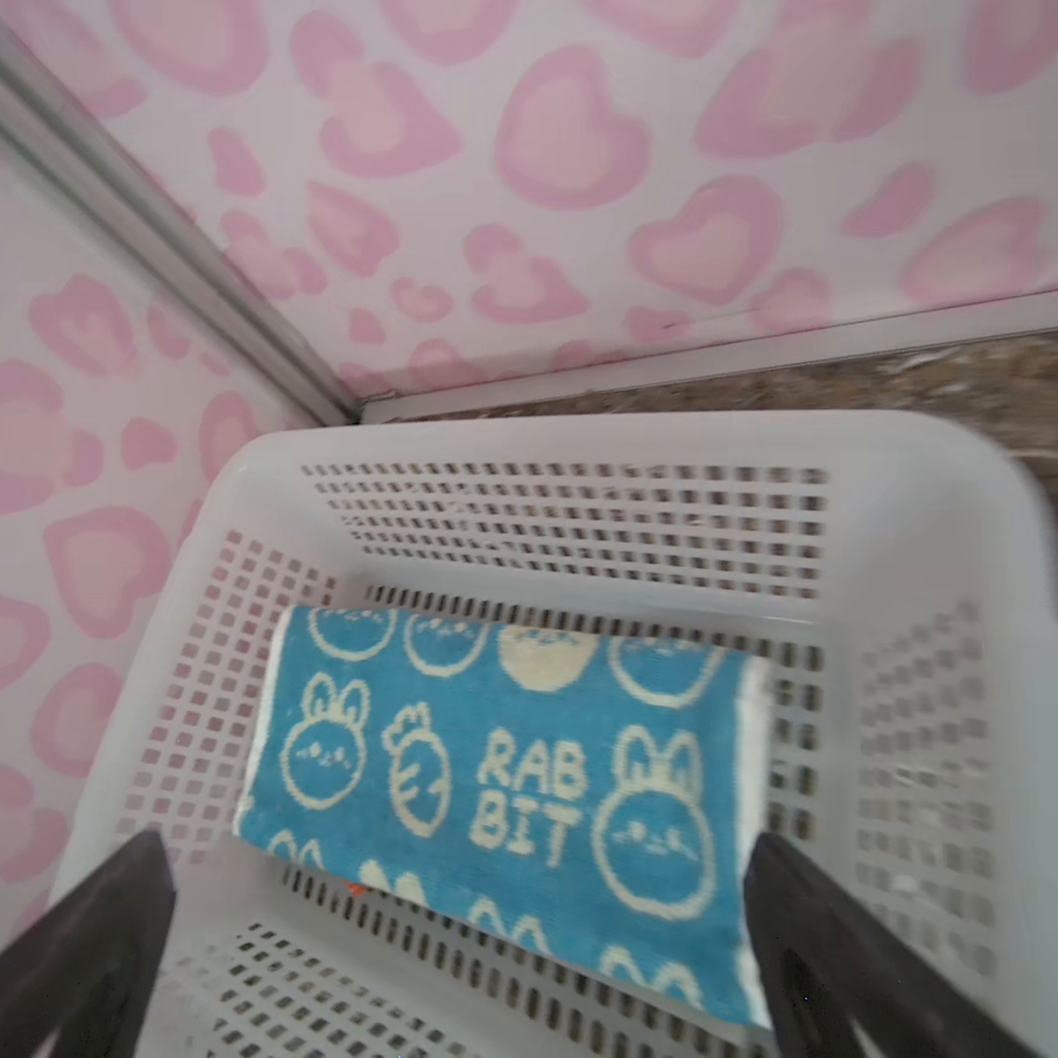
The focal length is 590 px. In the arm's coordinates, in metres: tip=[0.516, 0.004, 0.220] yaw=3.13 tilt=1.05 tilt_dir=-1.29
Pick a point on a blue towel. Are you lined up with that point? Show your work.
Blue towel: at (523, 777)
Spot straight below the gripper: (651, 881)
Offset right in the image ≈ -0.053 m
Offset up in the image ≈ 0.041 m
Image right, in the arm's axes = (cos(yaw), sin(yaw)) = (cos(3.13), sin(3.13)) = (-1.000, 0.012)
Image up, in the arm's axes = (-sin(yaw), cos(yaw)) = (-0.012, -1.000)
Move = offset right * image right + offset up * image up = -0.053 * (-1.000, 0.012) + 0.041 * (-0.012, -1.000) = (0.053, -0.042) m
Target = tip + move = (0.516, 0.004) + (0.053, -0.042) = (0.569, -0.038) m
Distance to move = sqrt(0.053^2 + (-0.042)^2) = 0.068 m
Lined up (within 0.02 m)? 0.068 >= 0.02, so no
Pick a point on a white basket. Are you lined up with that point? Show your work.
White basket: at (840, 541)
Spot straight below the gripper: (651, 881)
Offset right in the image ≈ 0.092 m
Offset up in the image ≈ 0.101 m
Image right, in the arm's axes = (cos(yaw), sin(yaw)) = (cos(3.13), sin(3.13)) = (-1.000, 0.012)
Image up, in the arm's axes = (-sin(yaw), cos(yaw)) = (-0.012, -1.000)
Move = offset right * image right + offset up * image up = 0.092 * (-1.000, 0.012) + 0.101 * (-0.012, -1.000) = (-0.093, -0.100) m
Target = tip + move = (0.516, 0.004) + (-0.093, -0.100) = (0.423, -0.096) m
Distance to move = sqrt((-0.093)^2 + (-0.100)^2) = 0.137 m
Lined up (within 0.02 m)? 0.137 >= 0.02, so no
